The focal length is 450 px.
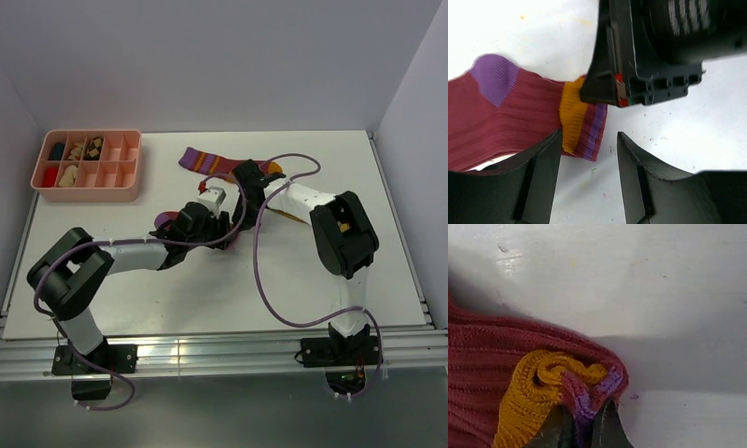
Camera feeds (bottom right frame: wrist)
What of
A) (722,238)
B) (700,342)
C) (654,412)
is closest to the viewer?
(722,238)

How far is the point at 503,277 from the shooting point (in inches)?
5.75

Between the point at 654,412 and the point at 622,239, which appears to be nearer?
the point at 622,239

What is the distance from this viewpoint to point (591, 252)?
131 mm

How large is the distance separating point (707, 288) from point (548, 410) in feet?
0.205

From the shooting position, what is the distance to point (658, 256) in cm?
12.6

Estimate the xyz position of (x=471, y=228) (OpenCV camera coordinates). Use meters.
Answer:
(-0.039, -0.033, 0.139)

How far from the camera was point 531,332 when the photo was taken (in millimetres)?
150

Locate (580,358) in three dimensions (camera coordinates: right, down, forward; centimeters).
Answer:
(-0.6, 0.8, 14.9)

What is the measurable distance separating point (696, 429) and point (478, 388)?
8.0 centimetres

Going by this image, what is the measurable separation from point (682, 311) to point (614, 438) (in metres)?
0.047

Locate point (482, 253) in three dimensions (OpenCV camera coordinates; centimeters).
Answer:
(-3.7, -2.6, 14.3)

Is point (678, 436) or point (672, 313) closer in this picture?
point (672, 313)

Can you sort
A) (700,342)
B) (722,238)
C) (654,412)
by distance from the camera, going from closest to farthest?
(722,238) → (700,342) → (654,412)

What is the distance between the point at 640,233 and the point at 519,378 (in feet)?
0.201

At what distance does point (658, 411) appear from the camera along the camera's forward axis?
0.159m

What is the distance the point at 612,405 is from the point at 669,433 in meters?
0.039

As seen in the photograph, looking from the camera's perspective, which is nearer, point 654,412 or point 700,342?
point 700,342

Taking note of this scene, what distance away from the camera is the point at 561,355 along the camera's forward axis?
14.8cm

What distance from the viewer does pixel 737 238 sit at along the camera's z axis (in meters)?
0.116

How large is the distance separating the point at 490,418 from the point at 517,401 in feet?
0.085

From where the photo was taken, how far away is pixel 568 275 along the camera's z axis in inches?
5.43

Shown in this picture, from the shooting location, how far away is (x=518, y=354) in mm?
153
